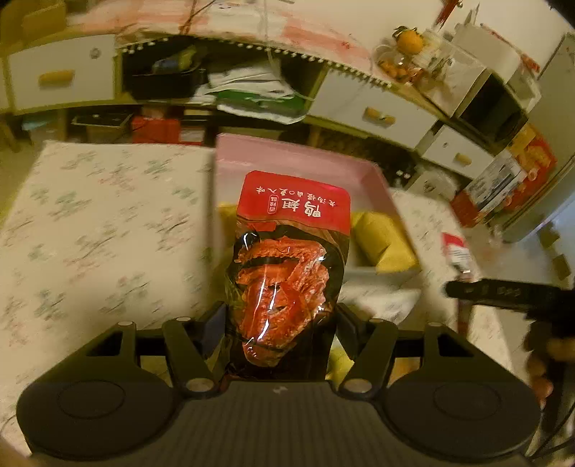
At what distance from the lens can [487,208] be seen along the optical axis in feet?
3.39

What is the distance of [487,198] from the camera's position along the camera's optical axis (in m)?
0.99

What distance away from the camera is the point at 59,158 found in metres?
0.27

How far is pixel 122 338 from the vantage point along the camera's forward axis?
0.07 metres

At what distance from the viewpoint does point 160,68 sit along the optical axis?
0.48 meters

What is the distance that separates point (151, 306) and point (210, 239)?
99 millimetres

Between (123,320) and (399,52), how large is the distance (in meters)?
1.09

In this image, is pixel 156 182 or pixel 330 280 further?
pixel 156 182

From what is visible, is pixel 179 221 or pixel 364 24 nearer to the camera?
pixel 179 221

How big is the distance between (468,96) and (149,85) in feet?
3.29

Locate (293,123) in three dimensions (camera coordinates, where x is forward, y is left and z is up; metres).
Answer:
(0.687, -0.039, 0.339)

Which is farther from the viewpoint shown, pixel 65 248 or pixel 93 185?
pixel 93 185

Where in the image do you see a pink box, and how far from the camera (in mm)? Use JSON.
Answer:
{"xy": [306, 151], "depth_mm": 374}

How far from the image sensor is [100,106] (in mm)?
567

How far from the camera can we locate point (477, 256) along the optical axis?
1.03 metres

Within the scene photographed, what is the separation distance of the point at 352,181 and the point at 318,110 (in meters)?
0.41

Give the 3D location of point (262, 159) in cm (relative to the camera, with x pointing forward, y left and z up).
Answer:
(37.2, 2.3, 12.4)

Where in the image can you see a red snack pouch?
(293,223)

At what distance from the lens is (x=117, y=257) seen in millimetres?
234

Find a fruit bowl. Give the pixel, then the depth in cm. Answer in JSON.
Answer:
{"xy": [406, 50], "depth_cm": 69.0}
